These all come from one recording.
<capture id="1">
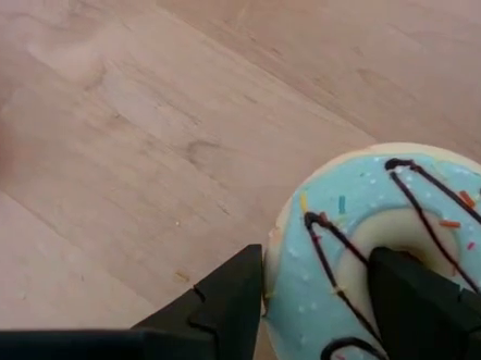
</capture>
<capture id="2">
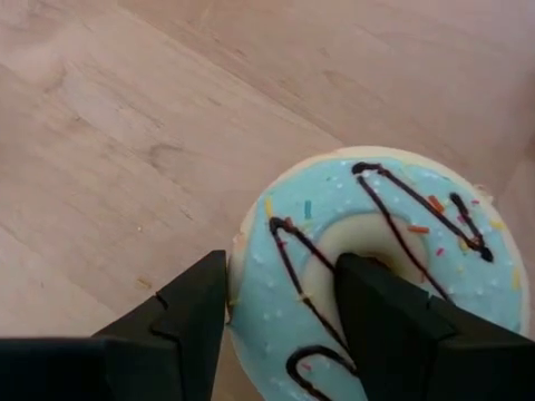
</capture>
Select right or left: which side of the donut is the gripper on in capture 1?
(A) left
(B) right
A
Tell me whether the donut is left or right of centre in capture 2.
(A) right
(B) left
A
